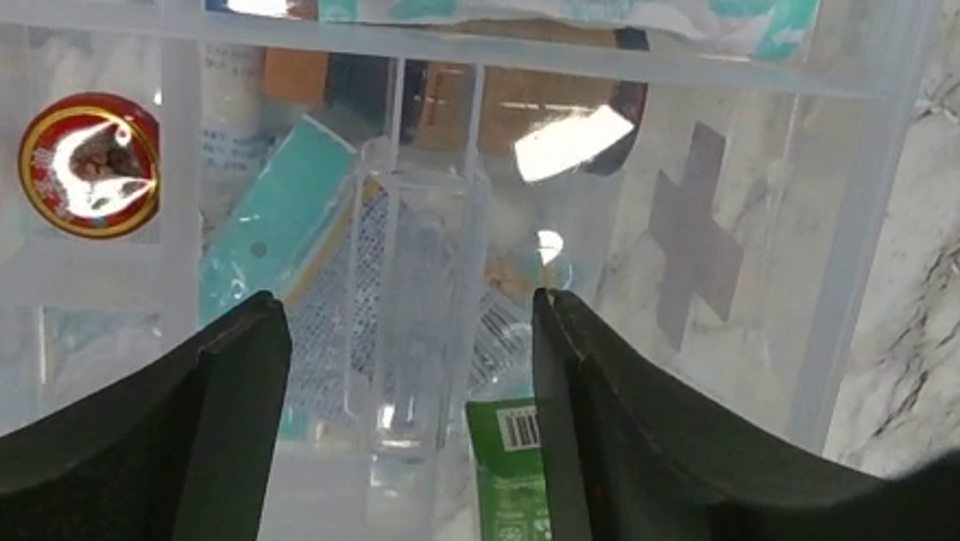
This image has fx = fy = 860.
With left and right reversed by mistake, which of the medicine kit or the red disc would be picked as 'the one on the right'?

the red disc

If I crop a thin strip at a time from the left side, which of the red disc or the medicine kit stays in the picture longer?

the medicine kit

